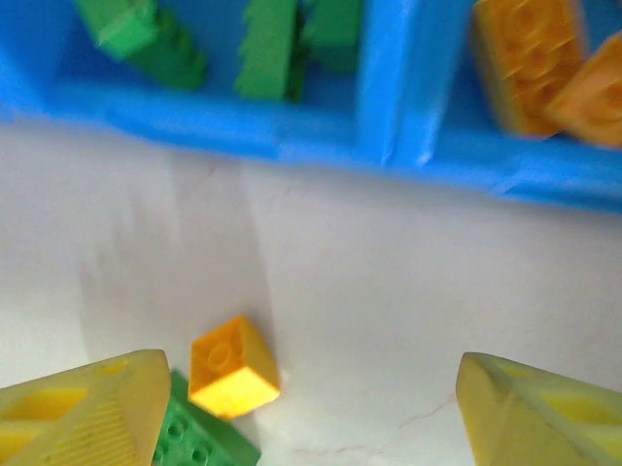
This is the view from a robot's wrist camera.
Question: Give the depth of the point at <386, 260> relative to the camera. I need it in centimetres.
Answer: The point at <386, 260> has a depth from the camera of 18.5 cm.

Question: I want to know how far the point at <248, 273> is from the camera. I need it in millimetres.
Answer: The distance between the lens and the point at <248, 273> is 197 mm.

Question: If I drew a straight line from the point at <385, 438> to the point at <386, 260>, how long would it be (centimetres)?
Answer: In the real scene, the point at <385, 438> and the point at <386, 260> are separated by 8.6 cm, point to point.

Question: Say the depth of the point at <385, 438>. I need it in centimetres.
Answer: In camera coordinates, the point at <385, 438> has a depth of 18.2 cm.

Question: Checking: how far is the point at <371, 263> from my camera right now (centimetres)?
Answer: Measured from the camera, the point at <371, 263> is 18.6 cm away.

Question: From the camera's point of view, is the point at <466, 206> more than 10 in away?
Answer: no

